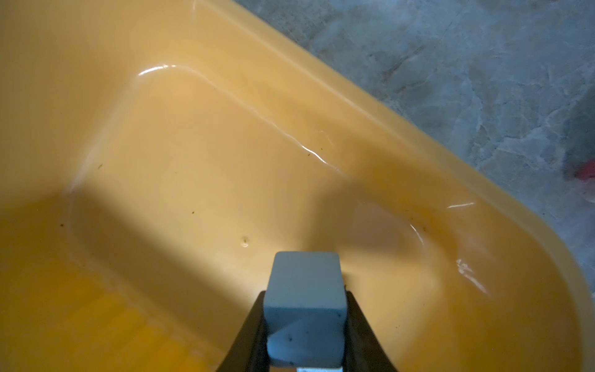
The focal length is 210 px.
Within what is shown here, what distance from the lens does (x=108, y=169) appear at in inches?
5.15

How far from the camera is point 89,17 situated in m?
0.10

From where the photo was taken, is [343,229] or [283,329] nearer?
[283,329]

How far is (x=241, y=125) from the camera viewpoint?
12.5 cm

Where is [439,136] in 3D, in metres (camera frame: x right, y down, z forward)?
(0.083, -0.027, 0.128)

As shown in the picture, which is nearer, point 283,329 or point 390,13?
point 283,329

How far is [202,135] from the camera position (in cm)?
12.7

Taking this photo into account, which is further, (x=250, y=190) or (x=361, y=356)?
(x=250, y=190)

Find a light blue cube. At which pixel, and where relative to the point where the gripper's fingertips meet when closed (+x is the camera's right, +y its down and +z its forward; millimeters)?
(305, 282), offset (0, -16, -16)

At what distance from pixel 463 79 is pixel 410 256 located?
0.10 metres

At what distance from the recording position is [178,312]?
0.429 feet

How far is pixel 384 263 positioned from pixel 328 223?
40 mm

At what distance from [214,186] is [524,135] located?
0.19 meters

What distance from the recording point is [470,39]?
0.13 metres

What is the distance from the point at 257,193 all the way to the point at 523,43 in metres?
0.18

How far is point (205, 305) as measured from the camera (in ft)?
0.43

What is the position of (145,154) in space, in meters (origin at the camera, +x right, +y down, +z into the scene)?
(-0.098, -0.017, 0.130)

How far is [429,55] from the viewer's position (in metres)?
0.13
